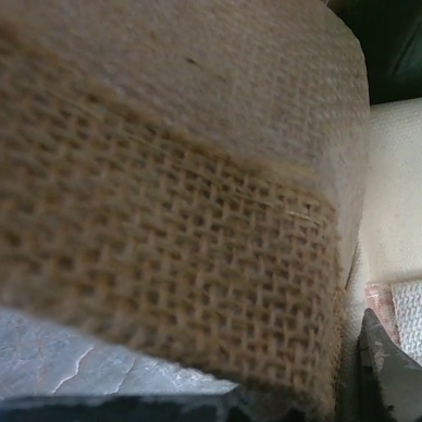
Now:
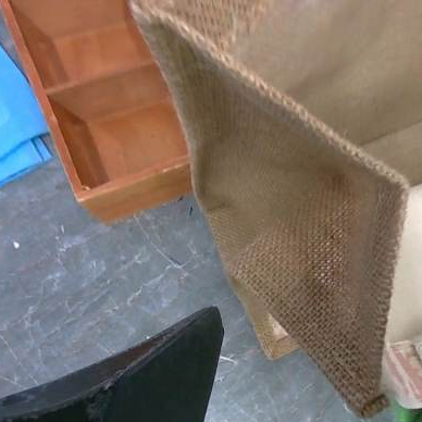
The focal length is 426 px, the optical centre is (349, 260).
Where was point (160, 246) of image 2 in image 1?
hidden
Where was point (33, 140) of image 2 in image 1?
out of view
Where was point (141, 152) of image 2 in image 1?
out of view
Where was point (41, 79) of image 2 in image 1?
out of view
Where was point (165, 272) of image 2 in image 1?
hidden
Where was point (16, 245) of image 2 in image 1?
out of view
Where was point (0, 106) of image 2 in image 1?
out of view
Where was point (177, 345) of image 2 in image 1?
on the gripper
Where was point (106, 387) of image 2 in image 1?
on the gripper
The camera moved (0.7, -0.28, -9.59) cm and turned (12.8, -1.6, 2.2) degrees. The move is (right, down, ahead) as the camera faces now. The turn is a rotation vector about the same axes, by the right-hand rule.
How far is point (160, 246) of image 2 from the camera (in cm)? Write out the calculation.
Match in image 1: hidden, so can't triangulate
Estimated depth: about 33.1 cm
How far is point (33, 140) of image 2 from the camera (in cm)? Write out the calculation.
Match in image 1: out of view, so can't triangulate
Estimated depth: about 33.1 cm
